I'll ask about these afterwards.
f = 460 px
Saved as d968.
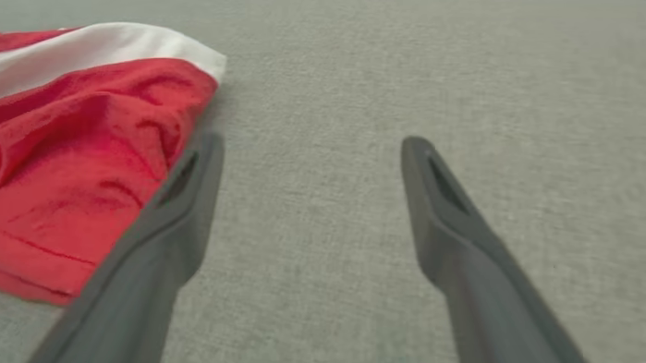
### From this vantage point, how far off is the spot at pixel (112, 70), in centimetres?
approximately 21.4 cm

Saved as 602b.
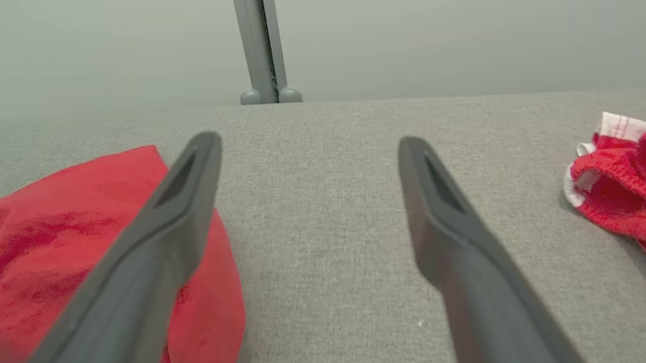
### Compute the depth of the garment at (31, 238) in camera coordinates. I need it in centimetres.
approximately 18.9 cm

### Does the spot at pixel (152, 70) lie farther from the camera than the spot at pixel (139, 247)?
yes

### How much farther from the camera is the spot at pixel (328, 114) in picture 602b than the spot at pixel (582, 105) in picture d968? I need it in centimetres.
21.9 cm

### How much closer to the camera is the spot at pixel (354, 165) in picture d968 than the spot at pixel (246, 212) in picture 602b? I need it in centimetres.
11.0 cm

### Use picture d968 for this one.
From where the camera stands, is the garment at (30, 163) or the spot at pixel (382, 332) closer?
the spot at pixel (382, 332)

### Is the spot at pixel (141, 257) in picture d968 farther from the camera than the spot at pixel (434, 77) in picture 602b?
no

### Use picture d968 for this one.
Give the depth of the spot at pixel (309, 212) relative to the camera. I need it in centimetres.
approximately 20.4 cm

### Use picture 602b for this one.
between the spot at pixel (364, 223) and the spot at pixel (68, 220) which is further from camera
the spot at pixel (364, 223)

